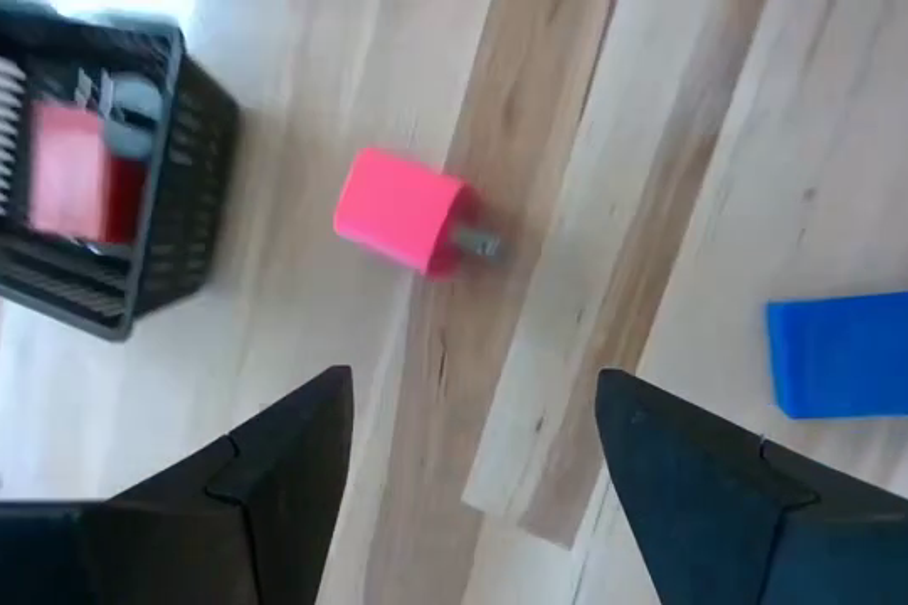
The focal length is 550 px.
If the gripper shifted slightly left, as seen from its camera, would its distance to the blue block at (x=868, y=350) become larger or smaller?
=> Larger
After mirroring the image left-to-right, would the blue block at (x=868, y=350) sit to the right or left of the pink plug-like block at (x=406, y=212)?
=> Left
